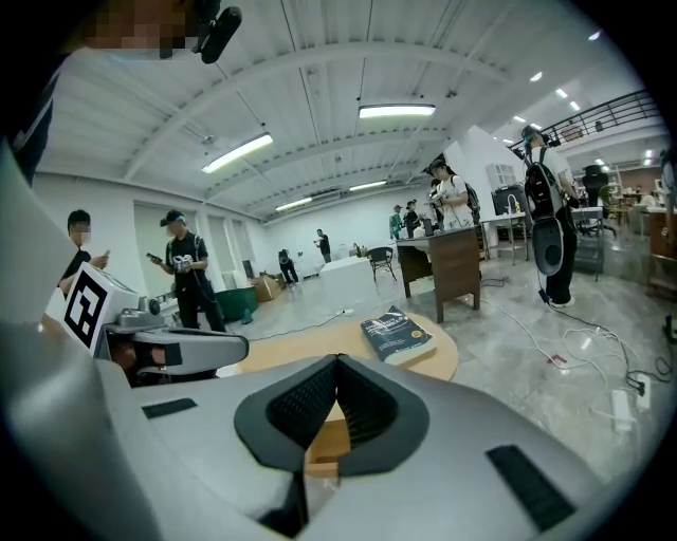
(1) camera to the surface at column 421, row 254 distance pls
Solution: 1.80 meters.
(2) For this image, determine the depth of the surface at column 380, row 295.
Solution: 2.32 meters.
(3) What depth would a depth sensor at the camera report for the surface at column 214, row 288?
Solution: 2.86 meters.
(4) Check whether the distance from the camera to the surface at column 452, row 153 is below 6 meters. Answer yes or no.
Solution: Yes.
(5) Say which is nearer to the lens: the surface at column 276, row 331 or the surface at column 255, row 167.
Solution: The surface at column 276, row 331.
